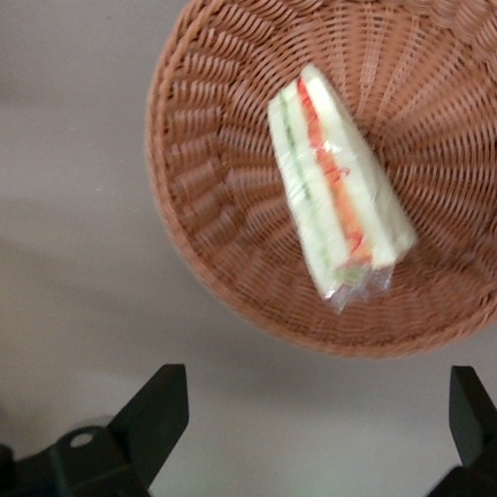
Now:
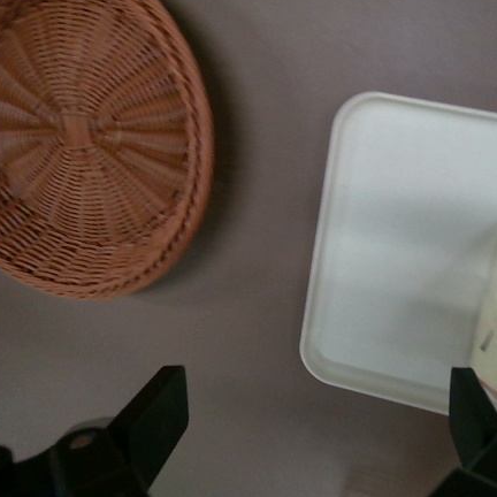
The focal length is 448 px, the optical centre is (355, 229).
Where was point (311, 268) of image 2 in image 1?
out of view
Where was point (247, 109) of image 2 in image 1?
out of view
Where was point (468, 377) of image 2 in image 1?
on the gripper
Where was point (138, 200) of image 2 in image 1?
[422, 239]
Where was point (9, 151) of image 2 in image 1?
[251, 192]
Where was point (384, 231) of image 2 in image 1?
out of view
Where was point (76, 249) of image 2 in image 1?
hidden
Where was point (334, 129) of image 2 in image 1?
out of view
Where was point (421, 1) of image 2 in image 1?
out of view
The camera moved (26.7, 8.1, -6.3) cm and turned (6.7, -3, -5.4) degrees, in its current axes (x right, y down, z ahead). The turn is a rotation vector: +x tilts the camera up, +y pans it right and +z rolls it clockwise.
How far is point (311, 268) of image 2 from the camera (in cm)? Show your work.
Same point in image 1: out of view, so can't triangulate
Depth ≈ 39.8 cm
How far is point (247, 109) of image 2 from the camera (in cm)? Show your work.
Same point in image 1: out of view, so can't triangulate
Depth ≈ 38.1 cm
